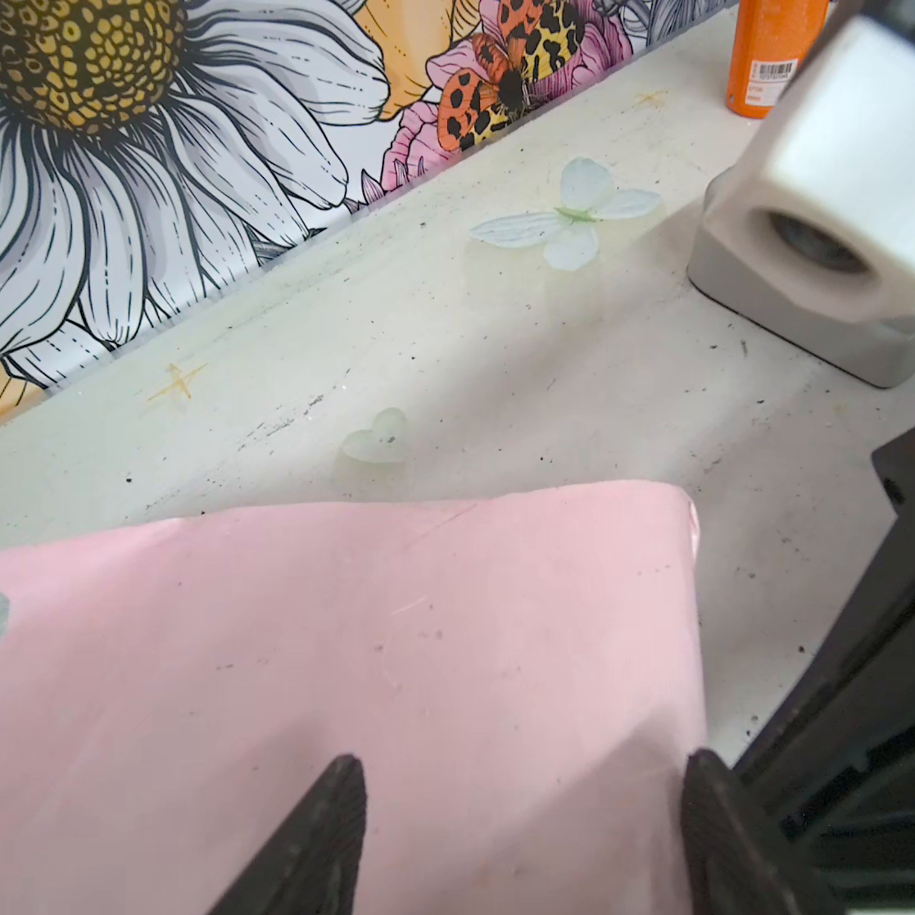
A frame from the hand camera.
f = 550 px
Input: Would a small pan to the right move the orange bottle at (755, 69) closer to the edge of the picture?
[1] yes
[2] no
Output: 2
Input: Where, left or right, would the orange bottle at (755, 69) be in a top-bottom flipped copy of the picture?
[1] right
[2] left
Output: 1
